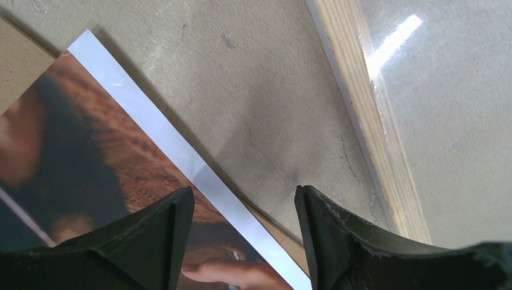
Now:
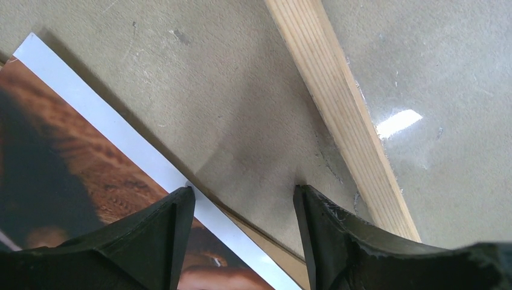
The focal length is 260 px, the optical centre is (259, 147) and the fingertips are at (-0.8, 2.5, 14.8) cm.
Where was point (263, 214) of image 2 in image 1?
[285, 211]
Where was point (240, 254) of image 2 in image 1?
[259, 248]
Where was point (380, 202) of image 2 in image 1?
[400, 203]
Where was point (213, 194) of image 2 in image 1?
[239, 190]
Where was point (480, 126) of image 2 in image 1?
[492, 140]
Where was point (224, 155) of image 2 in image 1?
[255, 153]
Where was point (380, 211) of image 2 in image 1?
[400, 211]
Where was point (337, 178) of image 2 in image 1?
[358, 180]
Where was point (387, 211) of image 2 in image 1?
[406, 212]
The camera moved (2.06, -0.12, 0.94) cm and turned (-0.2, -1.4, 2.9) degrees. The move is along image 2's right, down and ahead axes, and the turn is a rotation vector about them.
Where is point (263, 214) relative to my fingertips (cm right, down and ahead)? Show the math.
Same point in image 1: (285, 211)
Lens distortion: small
With the camera's turn undone = (285, 211) rotated by (0.2, 1.4, -2.9) degrees = (295, 209)
Shift in x = 295 - 263 = 32 px
Pixels from centre = 295 - 259 = 36 px
Depth = (focal length * move right - pixels from centre * move ahead) / shift = (260 * 2.06 - 36 * 0.94) / 32 = (535.6 - 33.84) / 32 = 501.76 / 32 = 15.7 cm
Right of the camera = (x - centre x) * depth / focal length = (263 - 259) * 15.7 / 260 = 0.2 cm
Down from the camera = (y - centre y) * depth / focal length = (214 - 147) * 15.7 / 260 = 4.0 cm
Offset = (right, down, depth) - fingertips = (0.2, 4.0, 15.7) - (-0.8, 2.5, 14.8) = (1.0, 1.5, 0.9) cm
Between the fingers? maybe
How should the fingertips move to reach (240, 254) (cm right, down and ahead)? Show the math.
Same point in image 1: (259, 248)
Lens distortion: small
With the camera's turn undone = (259, 248) rotated by (0.2, 1.4, -2.9) degrees = (270, 247)
Shift in x = 270 - 240 = 30 px
Pixels from centre = 270 - 259 = 11 px
Depth = (focal length * move right - pixels from centre * move ahead) / shift = (260 * 2.06 - 11 * 0.94) / 30 = (535.6 - 10.34) / 30 = 525.26 / 30 = 17.5 cm
Right of the camera = (x - centre x) * depth / focal length = (240 - 259) * 17.5 / 260 = -1.3 cm
Down from the camera = (y - centre y) * depth / focal length = (254 - 147) * 17.5 / 260 = 7.2 cm
Offset = (right, down, depth) - fingertips = (-1.3, 7.2, 17.5) - (-0.8, 2.5, 14.8) = (-0.5, 4.7, 2.7) cm
Between the fingers? no
